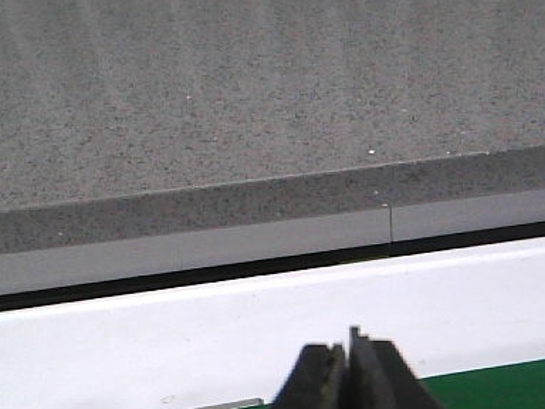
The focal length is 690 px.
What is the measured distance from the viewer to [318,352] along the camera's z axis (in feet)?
0.377

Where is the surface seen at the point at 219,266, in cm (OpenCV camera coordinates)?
(-4.4, 5.2, 58.6)

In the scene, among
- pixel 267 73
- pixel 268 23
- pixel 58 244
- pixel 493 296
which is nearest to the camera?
pixel 493 296

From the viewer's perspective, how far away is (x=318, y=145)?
55.1 centimetres

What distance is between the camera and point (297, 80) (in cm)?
65.1

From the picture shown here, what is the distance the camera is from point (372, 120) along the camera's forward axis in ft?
1.878

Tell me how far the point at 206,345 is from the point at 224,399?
5.5 cm

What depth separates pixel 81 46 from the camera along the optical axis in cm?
77.8

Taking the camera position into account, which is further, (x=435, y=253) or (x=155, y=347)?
(x=435, y=253)

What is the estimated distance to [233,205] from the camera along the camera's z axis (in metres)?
0.536

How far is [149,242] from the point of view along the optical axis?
56.4 cm

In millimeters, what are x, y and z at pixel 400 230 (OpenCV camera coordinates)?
(106, 22, 569)

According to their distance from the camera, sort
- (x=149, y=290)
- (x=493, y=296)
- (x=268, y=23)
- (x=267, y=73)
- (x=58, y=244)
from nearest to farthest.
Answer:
(x=493, y=296)
(x=58, y=244)
(x=149, y=290)
(x=267, y=73)
(x=268, y=23)

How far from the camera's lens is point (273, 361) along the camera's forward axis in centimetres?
50.2

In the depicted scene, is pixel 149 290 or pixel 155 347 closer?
pixel 155 347

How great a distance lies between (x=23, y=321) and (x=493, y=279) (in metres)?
0.374

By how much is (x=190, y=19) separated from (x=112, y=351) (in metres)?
0.419

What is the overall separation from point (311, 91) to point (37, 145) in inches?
9.31

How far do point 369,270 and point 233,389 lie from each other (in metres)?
0.152

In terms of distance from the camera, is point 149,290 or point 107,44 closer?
point 149,290

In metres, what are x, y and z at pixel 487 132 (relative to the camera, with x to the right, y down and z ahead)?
(0.168, -0.056, 0.533)

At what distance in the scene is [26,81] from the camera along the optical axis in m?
0.720

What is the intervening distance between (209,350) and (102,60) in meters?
0.358
